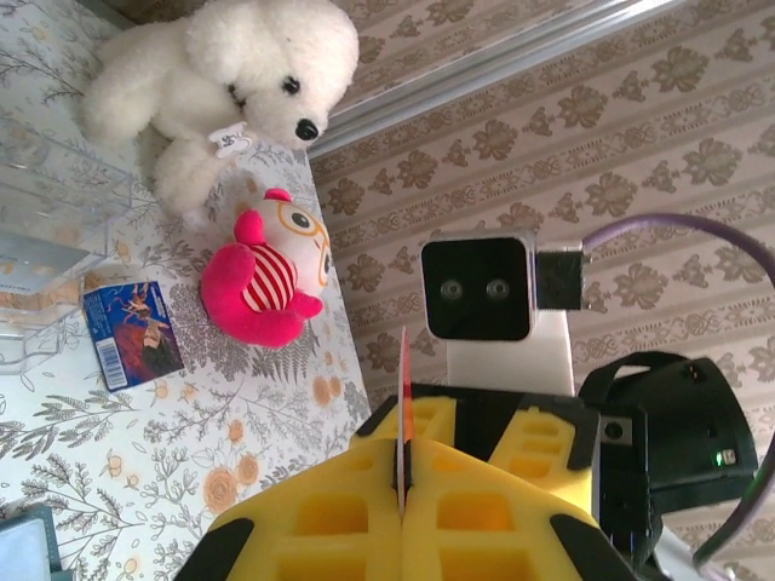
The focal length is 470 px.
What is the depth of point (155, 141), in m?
0.45
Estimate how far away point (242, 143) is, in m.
0.42
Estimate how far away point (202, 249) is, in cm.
47.5
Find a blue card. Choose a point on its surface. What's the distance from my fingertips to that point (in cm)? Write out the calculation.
Where the fingertips would meet: pixel (400, 463), depth ≈ 9.4 cm
Blue card: pixel (131, 333), depth ≈ 33.8 cm
Forward = object depth - fingertip depth = 33.8 - 9.4 = 24.4 cm
Right of the fingertips ≈ -19.0 cm
Down from the fingertips ≈ -0.4 cm
Distance = sqrt(forward^2 + right^2 + down^2) = sqrt(24.4^2 + (-19.0)^2 + (-0.4)^2) = 30.9 cm
